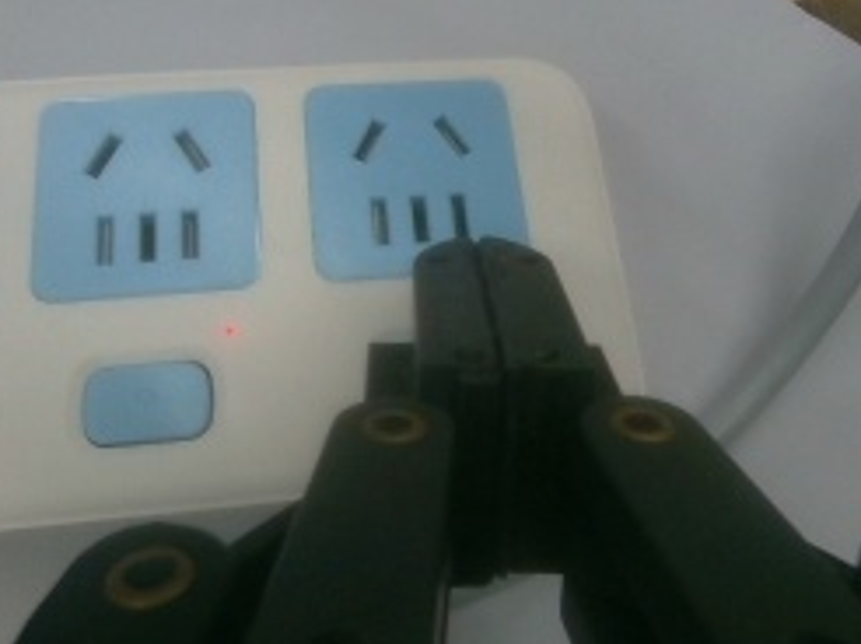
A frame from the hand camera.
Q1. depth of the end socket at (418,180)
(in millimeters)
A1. 124 mm

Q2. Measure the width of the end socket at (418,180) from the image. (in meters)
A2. 0.035 m

